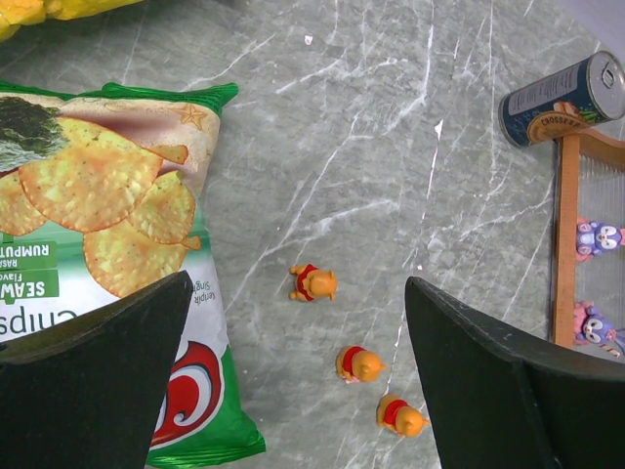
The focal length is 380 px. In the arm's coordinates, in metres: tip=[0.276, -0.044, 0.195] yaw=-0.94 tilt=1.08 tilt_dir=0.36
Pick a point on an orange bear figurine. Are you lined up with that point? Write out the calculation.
Orange bear figurine: pixel (315, 282)
Spot straight below the gripper: (221, 283)
Gap right in the image ≈ 0.081 m
Gap up in the image ≈ 0.002 m
Image right, in the arm's axes = (cos(yaw), sin(yaw)) = (cos(-0.94), sin(-0.94)) = (0.590, -0.808)
Image up, in the arm's axes = (-sin(yaw), cos(yaw)) = (0.808, 0.590)
Move = gap right * image right + gap up * image up = 0.081 * (0.590, -0.808) + 0.002 * (0.808, 0.590) = (0.049, -0.064) m
New position = tip + move = (0.276, -0.044) + (0.049, -0.064) = (0.325, -0.108) m
Length of the move = sqrt(0.049^2 + (-0.064)^2) = 0.081 m
Lined up (within 0.02 m)? 0.081 >= 0.02, so no
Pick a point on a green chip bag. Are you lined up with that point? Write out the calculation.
Green chip bag: pixel (104, 166)
Spot straight below the gripper: (221, 283)
Gap right in the image ≈ -0.074 m
Gap up in the image ≈ 0.063 m
Image right, in the arm's axes = (cos(yaw), sin(yaw)) = (cos(-0.94), sin(-0.94)) = (0.590, -0.808)
Image up, in the arm's axes = (-sin(yaw), cos(yaw)) = (0.808, 0.590)
Move = gap right * image right + gap up * image up = -0.074 * (0.590, -0.808) + 0.063 * (0.808, 0.590) = (0.007, 0.097) m
New position = tip + move = (0.276, -0.044) + (0.007, 0.097) = (0.283, 0.053) m
Length of the move = sqrt(0.007^2 + 0.097^2) = 0.097 m
Lined up (within 0.02 m)? 0.097 >= 0.02, so no
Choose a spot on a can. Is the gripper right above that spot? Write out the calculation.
Can: pixel (582, 97)
Spot straight below the gripper: (221, 283)
Gap right in the image ≈ 0.354 m
Gap up in the image ≈ 0.198 m
Image right, in the arm's axes = (cos(yaw), sin(yaw)) = (cos(-0.94), sin(-0.94)) = (0.590, -0.808)
Image up, in the arm's axes = (-sin(yaw), cos(yaw)) = (0.808, 0.590)
Move = gap right * image right + gap up * image up = 0.354 * (0.590, -0.808) + 0.198 * (0.808, 0.590) = (0.369, -0.169) m
New position = tip + move = (0.276, -0.044) + (0.369, -0.169) = (0.645, -0.213) m
Length of the move = sqrt(0.369^2 + (-0.169)^2) = 0.406 m
Lined up (within 0.02 m)? 0.406 >= 0.02, so no
